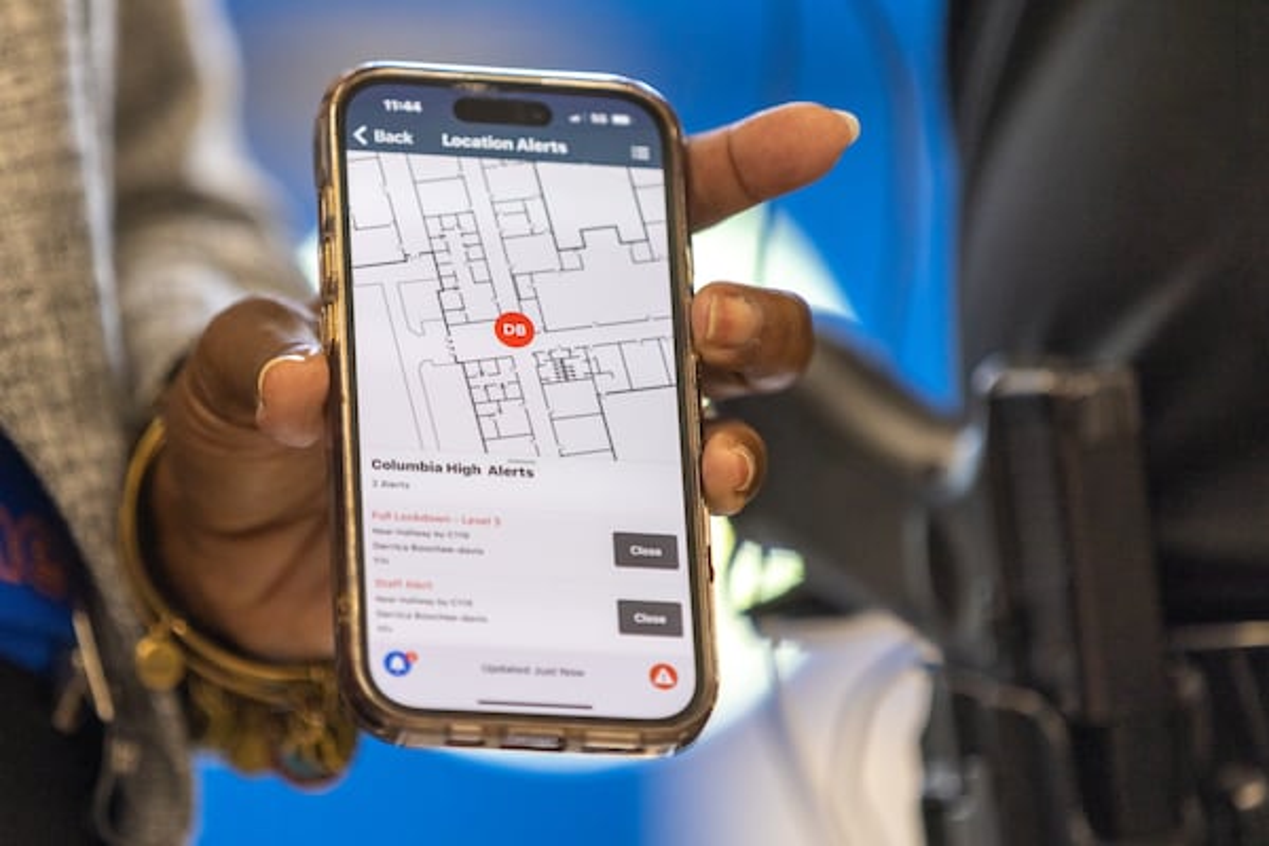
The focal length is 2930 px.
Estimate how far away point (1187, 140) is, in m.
0.704
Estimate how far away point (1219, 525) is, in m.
0.692
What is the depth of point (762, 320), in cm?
65.1
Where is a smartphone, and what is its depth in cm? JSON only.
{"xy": [515, 413], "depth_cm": 64.4}
